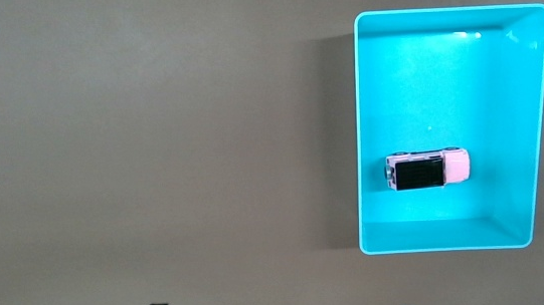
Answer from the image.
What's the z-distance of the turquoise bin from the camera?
58.6 cm, roughly.

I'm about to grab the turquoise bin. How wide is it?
Somewhere near 24.9 cm.

